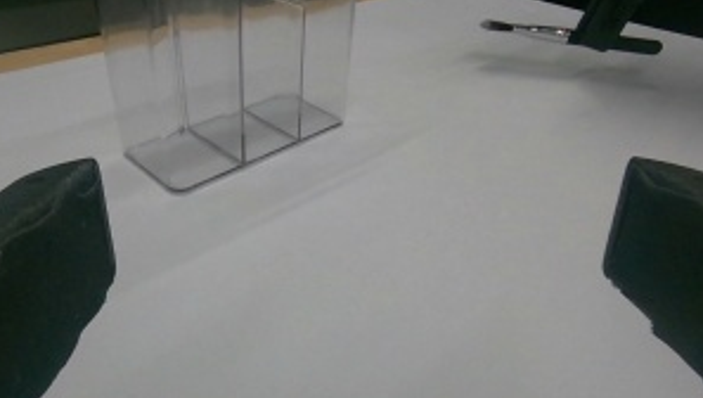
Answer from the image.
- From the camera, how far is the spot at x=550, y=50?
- Maybe 49.8 cm.
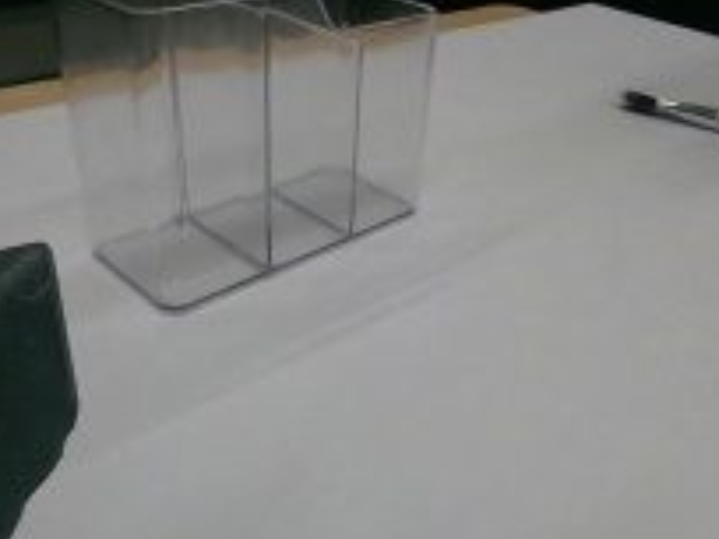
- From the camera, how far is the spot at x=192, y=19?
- Maybe 22.3 cm.
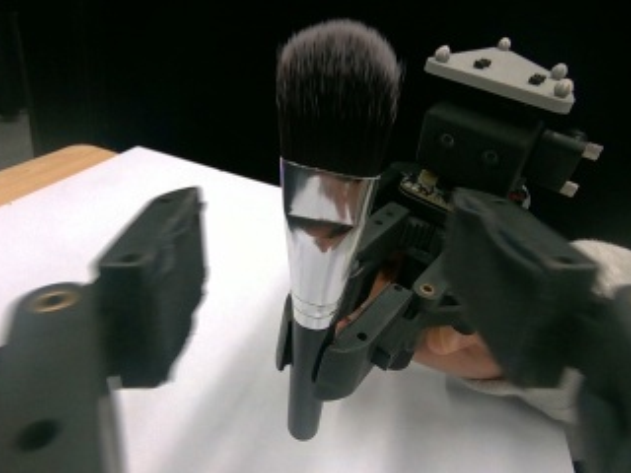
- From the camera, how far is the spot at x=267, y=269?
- Maybe 38.7 cm.
